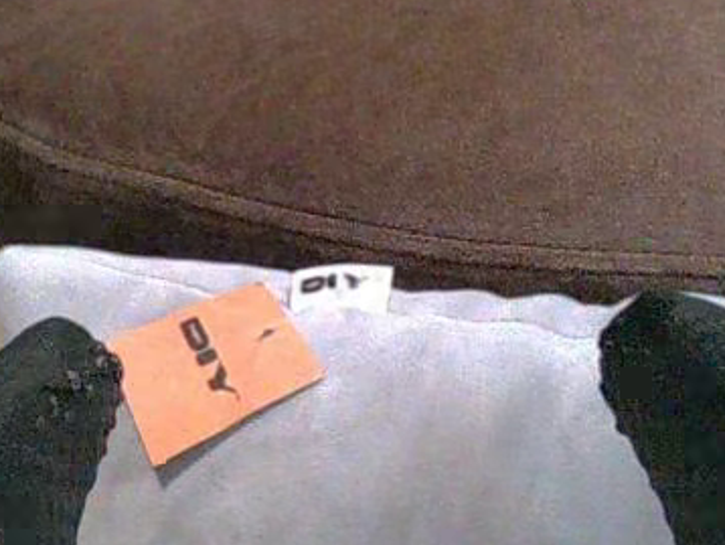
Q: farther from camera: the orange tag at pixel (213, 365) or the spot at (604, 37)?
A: spot at (604, 37)
